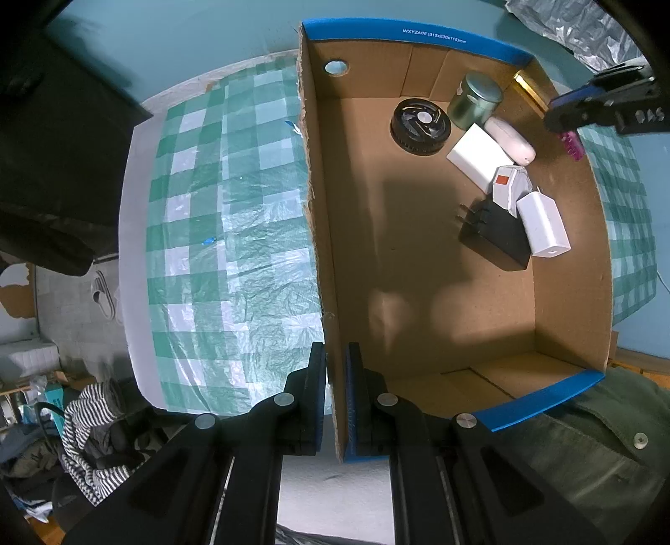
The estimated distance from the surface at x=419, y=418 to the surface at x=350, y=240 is 174 millimetres.
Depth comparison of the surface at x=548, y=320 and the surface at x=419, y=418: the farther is the surface at x=548, y=320.
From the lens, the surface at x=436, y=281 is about 221 millimetres away.
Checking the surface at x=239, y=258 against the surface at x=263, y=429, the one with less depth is the surface at x=263, y=429.
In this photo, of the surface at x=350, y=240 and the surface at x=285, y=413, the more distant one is the surface at x=350, y=240.
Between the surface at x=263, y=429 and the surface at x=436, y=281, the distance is 198 millimetres.
